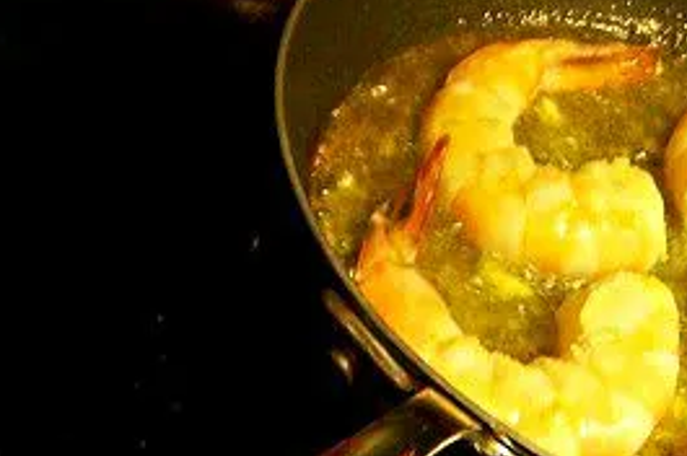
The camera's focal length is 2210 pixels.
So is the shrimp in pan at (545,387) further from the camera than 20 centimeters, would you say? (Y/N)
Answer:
Y.
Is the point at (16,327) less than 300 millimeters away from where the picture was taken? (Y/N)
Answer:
N.
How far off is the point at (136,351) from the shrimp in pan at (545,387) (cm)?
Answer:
10.2 centimeters.
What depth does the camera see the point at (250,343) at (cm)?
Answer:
56.0 centimeters.
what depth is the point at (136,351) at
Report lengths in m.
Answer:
0.547 meters.
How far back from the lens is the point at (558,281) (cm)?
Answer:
59.5 centimeters.
